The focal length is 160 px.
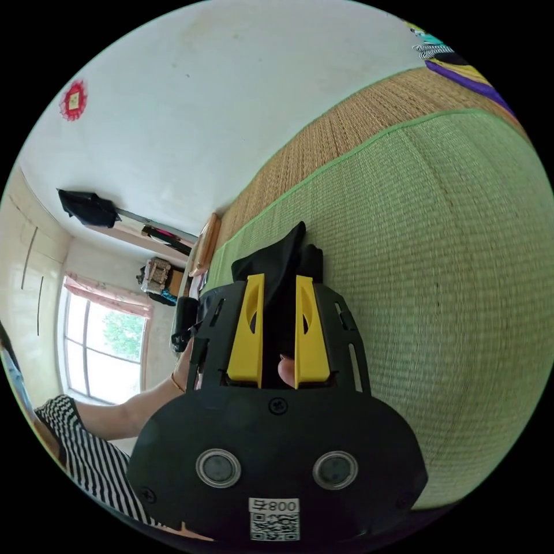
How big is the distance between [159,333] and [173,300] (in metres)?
1.267

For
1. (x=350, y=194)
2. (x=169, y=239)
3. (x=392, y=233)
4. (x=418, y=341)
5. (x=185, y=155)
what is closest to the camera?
(x=418, y=341)

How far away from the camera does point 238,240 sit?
65.8 cm

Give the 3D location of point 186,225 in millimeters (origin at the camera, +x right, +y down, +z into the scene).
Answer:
(-938, -556, 1416)

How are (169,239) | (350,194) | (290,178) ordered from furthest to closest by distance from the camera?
(169,239) > (290,178) > (350,194)

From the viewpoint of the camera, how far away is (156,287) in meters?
2.724

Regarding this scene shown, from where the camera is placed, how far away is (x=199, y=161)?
67.1cm

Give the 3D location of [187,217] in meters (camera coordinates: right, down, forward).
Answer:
(-0.838, -0.576, 1.269)

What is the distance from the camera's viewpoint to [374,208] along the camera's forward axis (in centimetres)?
20.6

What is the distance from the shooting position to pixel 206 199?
3.317 ft

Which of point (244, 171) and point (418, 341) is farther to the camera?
point (244, 171)

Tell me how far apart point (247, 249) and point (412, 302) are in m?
0.505

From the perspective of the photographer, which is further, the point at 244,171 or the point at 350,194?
the point at 244,171

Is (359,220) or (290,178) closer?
(359,220)

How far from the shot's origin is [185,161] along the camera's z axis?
0.665m

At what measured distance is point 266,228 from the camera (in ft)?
1.577

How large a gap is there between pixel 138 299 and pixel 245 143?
4397 millimetres

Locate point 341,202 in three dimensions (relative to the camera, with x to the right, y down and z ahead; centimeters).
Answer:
(11.3, -14.3, 26.3)

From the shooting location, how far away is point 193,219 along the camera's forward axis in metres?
1.295

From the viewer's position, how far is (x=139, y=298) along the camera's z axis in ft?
10.412

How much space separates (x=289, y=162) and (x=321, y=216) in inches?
13.23

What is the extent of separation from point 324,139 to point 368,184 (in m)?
0.271

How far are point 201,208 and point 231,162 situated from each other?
56.9cm
